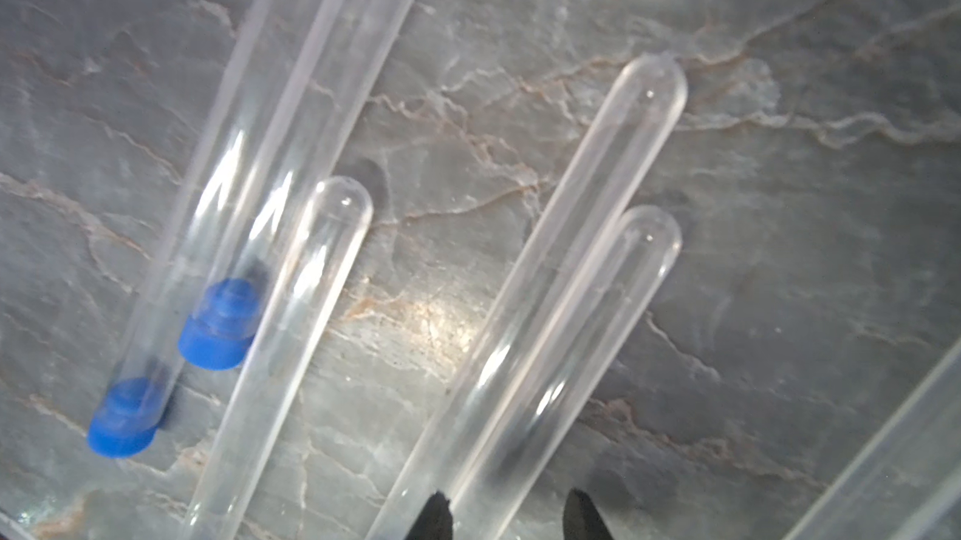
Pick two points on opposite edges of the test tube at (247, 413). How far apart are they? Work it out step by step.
Physical size ~ 1.6 cm
Endpoints: (228, 405), (280, 427)
Size in the image = sqrt((280 - 228)**2 + (427 - 405)**2) = 56 px
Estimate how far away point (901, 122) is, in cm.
7.6
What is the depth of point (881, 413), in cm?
8.6
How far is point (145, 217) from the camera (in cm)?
11.5
